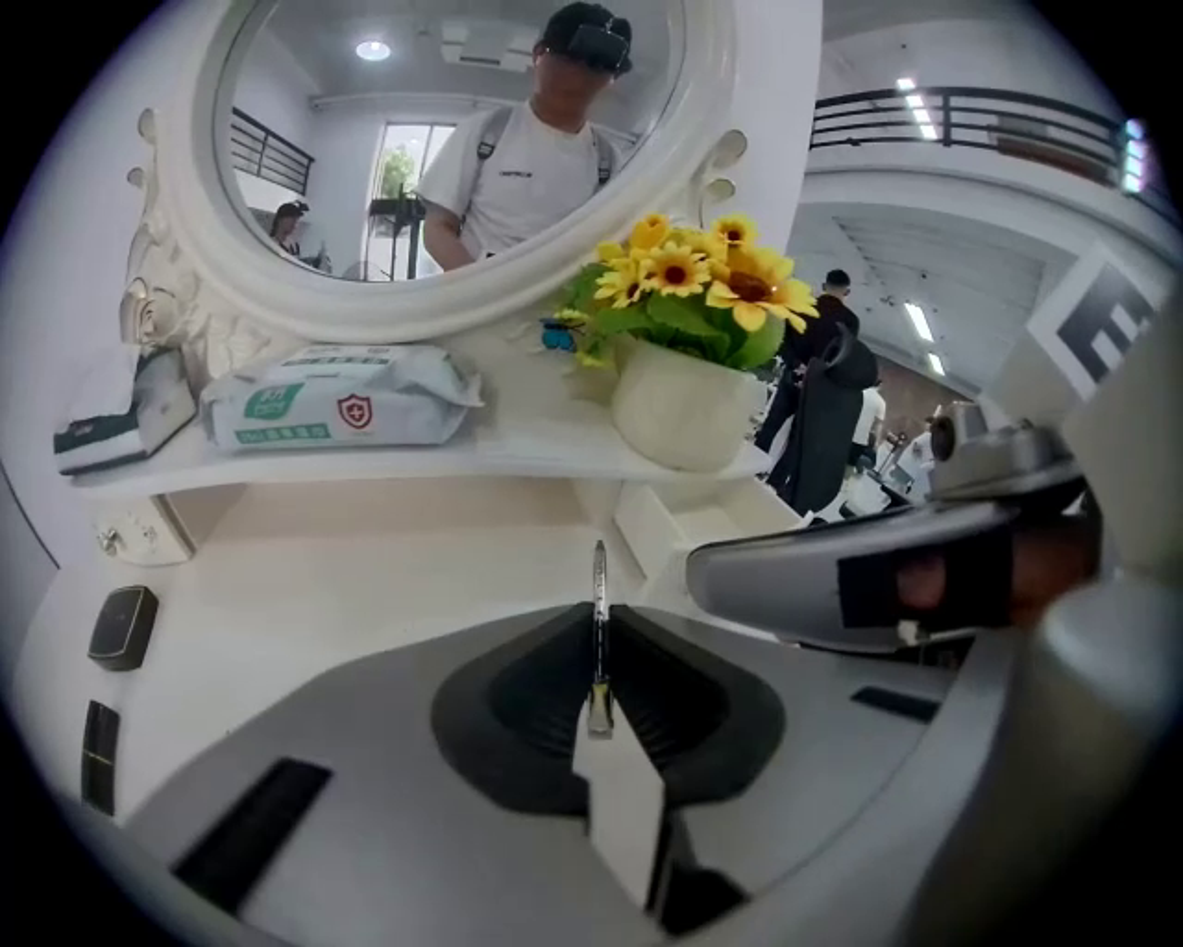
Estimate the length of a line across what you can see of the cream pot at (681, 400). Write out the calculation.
Actual size: about 7.7 cm
Edges: (663, 466), (695, 360)
Size in the image = sqrt((695 - 663)^2 + (466 - 360)^2) = 111 px
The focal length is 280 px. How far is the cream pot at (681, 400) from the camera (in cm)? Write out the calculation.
Depth = focal length * actual size / size in the image = 280 * 7.7 / 111 = 19.4 cm
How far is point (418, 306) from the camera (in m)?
0.176
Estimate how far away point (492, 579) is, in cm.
19.3
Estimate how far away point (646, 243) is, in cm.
16.3
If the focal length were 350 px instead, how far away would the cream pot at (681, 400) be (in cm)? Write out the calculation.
Depth = focal length * actual size / size in the image = 350 * 7.7 / 111 = 24.3 cm
